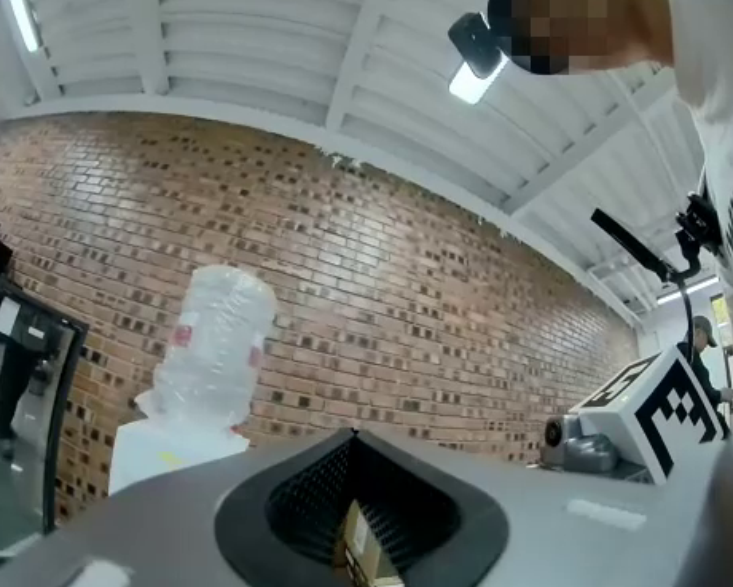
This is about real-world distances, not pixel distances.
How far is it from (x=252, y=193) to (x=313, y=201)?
1.021 ft

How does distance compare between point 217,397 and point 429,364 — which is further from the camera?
point 429,364

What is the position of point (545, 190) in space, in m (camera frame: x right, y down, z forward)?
(1.454, -0.860, 1.672)

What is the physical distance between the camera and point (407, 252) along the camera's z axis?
130.4 centimetres

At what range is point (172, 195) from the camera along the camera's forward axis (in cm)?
94.7

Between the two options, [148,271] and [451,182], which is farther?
[451,182]

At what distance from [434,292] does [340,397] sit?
731 millimetres

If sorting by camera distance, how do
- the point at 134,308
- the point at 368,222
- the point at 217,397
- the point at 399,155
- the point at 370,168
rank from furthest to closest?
the point at 399,155, the point at 370,168, the point at 368,222, the point at 134,308, the point at 217,397

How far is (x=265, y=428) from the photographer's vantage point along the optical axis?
0.755m

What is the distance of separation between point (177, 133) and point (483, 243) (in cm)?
210.5

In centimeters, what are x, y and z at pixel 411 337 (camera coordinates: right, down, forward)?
(21.7, 20.6, 111.9)

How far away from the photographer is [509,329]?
139.8 cm

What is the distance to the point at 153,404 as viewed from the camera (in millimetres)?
411

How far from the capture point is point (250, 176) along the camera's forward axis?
44.92 inches

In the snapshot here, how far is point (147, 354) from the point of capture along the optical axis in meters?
0.686

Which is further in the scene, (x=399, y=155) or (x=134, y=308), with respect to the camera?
(x=399, y=155)

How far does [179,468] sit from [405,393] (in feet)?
2.888

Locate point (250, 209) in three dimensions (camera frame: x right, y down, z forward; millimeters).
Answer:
(-550, -415, 1068)

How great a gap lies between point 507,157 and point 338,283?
174.1cm

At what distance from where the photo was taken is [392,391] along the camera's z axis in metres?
0.986

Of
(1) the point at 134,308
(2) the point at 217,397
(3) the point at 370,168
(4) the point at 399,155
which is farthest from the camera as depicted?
(4) the point at 399,155

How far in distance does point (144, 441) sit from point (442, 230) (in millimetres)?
1649

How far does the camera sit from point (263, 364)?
84.4cm
